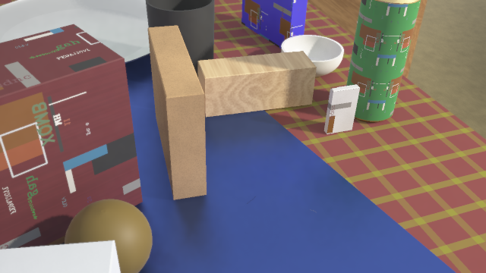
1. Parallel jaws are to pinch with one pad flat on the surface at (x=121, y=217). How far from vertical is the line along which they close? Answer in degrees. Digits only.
24
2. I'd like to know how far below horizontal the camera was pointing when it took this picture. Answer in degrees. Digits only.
36
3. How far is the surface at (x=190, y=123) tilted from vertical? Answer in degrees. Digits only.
0
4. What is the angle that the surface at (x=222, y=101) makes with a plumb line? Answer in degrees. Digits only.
0
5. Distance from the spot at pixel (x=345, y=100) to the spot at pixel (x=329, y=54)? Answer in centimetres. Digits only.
16.0
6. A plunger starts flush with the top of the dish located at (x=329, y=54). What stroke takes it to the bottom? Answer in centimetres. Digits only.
2.5
